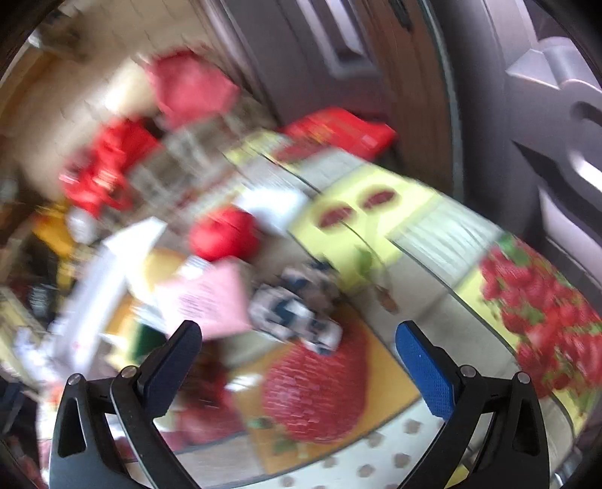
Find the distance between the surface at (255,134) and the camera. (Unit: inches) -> Close to 22.6 inches.
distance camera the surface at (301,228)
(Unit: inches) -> I'd say 9.1 inches.
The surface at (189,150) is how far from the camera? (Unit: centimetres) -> About 64.9 centimetres.
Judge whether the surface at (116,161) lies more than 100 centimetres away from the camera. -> No.
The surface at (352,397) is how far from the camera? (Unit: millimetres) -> Depth: 110 millimetres.
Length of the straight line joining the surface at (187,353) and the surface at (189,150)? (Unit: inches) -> Close to 29.5 inches.
